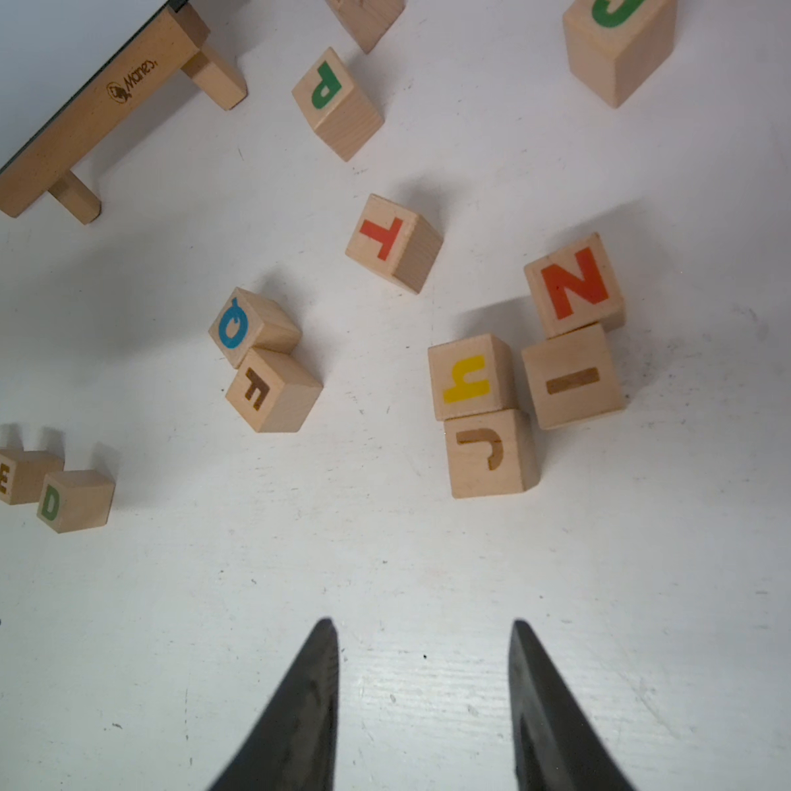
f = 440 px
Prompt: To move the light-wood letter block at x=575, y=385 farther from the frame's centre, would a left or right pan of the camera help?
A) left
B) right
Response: A

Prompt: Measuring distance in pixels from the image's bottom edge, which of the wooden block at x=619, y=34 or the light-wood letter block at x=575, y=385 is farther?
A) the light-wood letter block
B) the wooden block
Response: B

